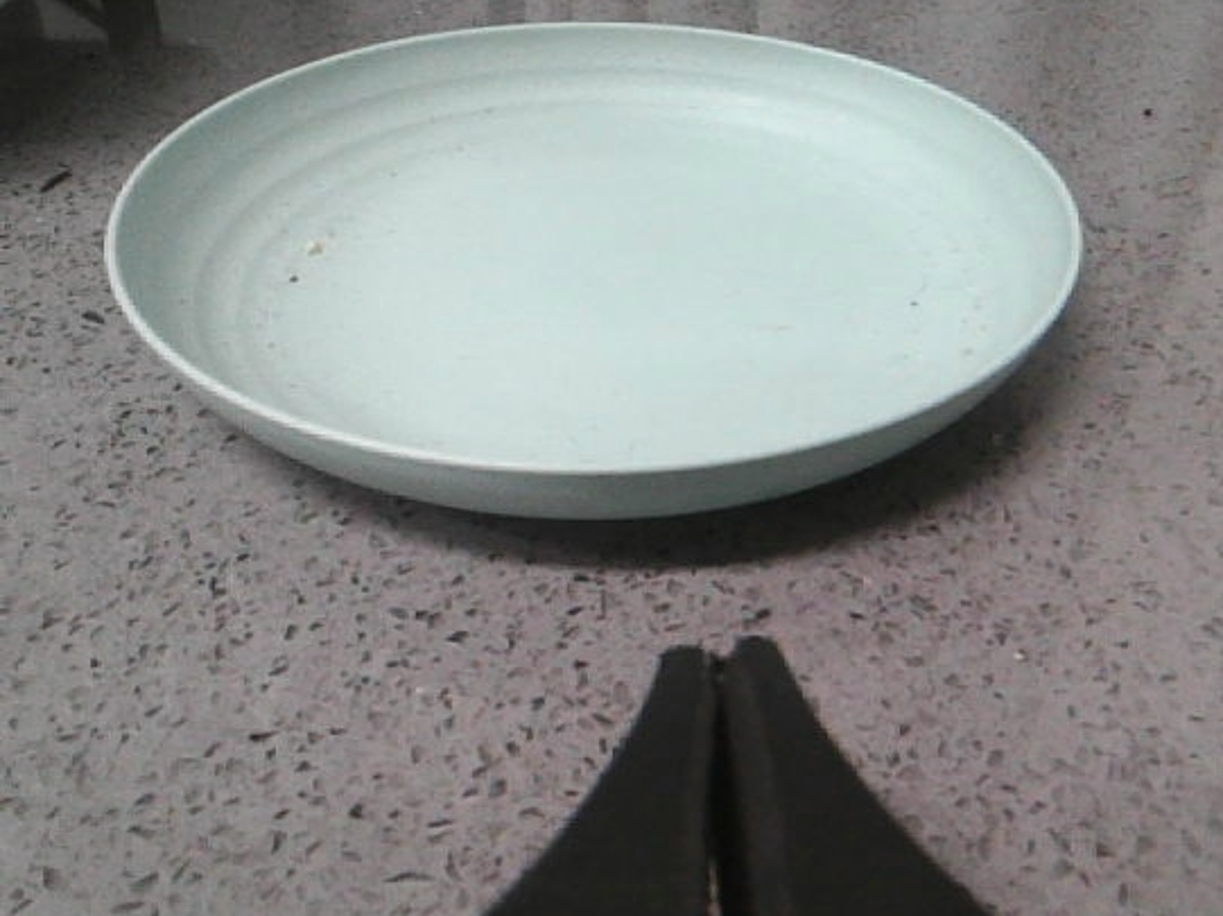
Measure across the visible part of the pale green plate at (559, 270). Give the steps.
True span ≈ 18.4 cm
Opposite edges: (109, 271), (1077, 271)
Span in the image = 1077 - 109 = 968 px
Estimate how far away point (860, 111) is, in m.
0.307
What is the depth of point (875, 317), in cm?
25.0
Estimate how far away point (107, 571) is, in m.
0.186
